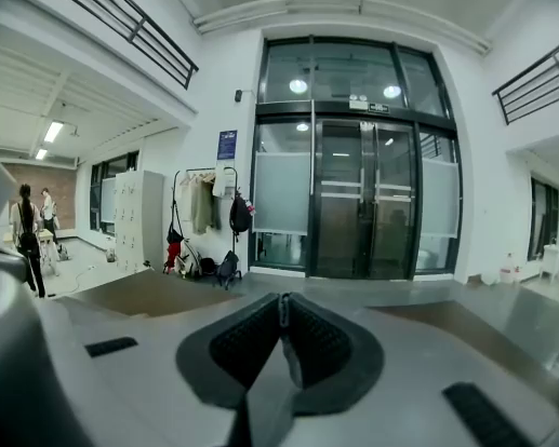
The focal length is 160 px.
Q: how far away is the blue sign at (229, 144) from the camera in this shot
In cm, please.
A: 215.2 cm
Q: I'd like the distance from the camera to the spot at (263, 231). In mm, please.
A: 2537 mm
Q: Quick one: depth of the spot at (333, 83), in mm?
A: 2094 mm
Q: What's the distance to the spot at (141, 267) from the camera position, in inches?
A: 81.9 in
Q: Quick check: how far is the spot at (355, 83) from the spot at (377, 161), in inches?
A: 56.8 in
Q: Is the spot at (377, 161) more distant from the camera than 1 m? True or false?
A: true
